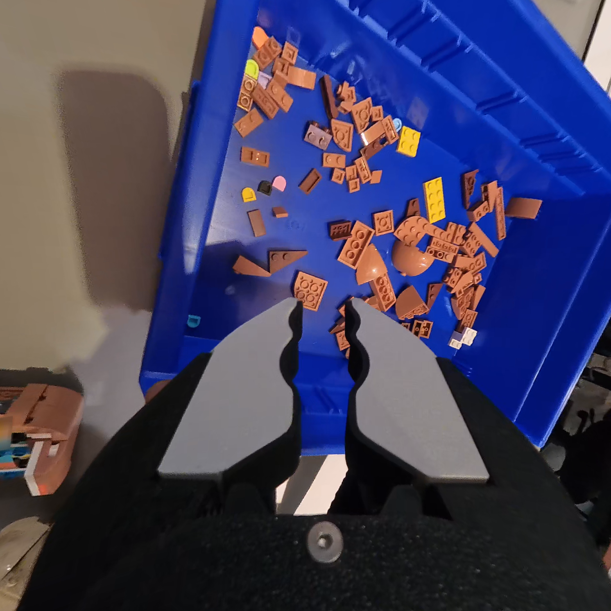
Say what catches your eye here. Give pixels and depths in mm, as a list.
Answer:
- blue bin (583, 313): 230 mm
- brown square plate (310, 289): 231 mm

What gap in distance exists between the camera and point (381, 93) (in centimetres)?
20.3

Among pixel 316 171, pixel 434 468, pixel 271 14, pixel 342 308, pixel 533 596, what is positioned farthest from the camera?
pixel 342 308

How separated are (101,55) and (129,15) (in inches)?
0.93

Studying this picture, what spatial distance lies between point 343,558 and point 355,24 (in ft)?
0.687

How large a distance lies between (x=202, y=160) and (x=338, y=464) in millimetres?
270

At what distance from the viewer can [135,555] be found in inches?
1.88

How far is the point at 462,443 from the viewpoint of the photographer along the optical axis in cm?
6.6

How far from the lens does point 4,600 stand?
14.9 centimetres

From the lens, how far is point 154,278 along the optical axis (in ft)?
0.657

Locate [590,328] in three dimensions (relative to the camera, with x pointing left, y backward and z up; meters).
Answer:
(-0.217, -0.225, -0.018)

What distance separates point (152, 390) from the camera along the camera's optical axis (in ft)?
0.499

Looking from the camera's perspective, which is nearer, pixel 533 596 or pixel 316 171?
pixel 533 596

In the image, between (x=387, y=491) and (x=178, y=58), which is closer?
(x=387, y=491)

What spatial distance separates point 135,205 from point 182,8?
10.1 cm

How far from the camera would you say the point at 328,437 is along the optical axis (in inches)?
6.23

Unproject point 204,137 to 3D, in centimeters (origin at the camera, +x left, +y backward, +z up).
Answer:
(4.3, -14.6, 7.3)

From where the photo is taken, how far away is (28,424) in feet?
0.508
